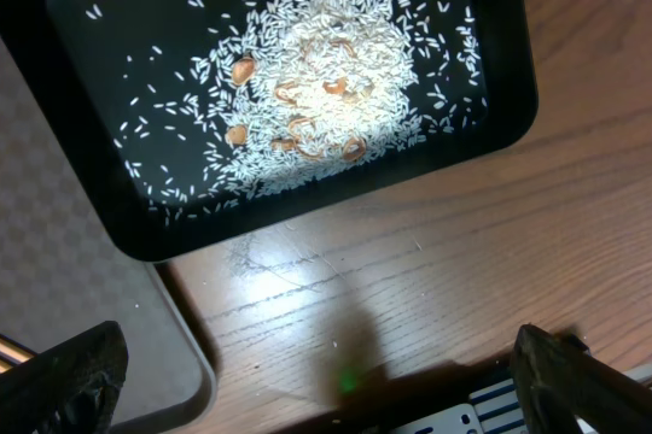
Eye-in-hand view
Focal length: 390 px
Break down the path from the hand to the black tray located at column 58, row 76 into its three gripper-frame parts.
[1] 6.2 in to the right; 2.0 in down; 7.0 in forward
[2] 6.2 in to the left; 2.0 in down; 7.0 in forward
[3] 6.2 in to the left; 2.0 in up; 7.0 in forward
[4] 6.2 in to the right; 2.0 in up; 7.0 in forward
[3] 6.2 in to the left; 2.0 in up; 7.0 in forward
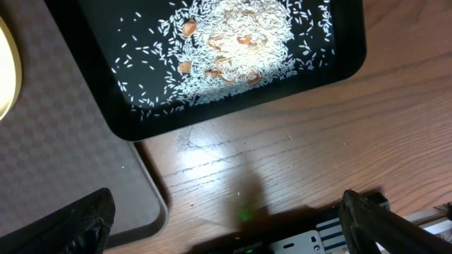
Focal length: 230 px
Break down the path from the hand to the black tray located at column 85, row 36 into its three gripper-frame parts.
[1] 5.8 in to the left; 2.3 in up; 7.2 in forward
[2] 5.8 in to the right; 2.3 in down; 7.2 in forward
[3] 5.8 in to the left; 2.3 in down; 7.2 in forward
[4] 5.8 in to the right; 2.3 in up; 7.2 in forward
[1] 5.8 in to the left; 2.3 in up; 7.2 in forward
